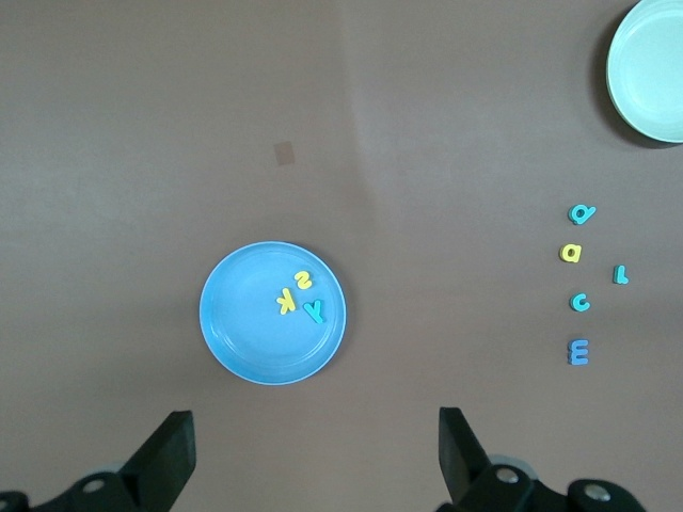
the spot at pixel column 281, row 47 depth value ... 54.2 centimetres.
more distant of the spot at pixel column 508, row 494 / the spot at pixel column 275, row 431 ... The spot at pixel column 275, row 431.
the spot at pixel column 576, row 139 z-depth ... 55.9 centimetres.
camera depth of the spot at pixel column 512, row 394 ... 59.8 centimetres.
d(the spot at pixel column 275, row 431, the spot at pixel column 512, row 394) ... 34.9 centimetres.
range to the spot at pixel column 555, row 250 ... 57.6 centimetres.
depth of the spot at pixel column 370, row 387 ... 59.5 centimetres.
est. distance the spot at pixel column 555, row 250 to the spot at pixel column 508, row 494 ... 54.8 centimetres.
